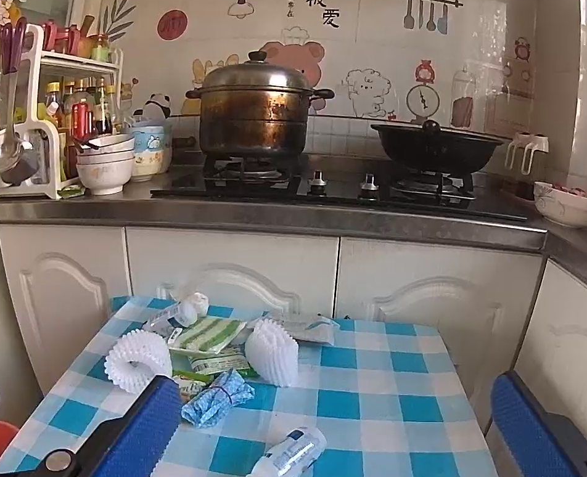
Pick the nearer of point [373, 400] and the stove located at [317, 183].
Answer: Point [373, 400]
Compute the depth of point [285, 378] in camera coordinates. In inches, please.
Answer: 19.3 inches
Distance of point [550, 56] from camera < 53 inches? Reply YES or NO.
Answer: YES
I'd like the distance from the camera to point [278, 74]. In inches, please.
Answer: 29.8 inches
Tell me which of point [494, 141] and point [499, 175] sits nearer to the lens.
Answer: Point [494, 141]
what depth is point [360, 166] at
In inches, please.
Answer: 43.8 inches
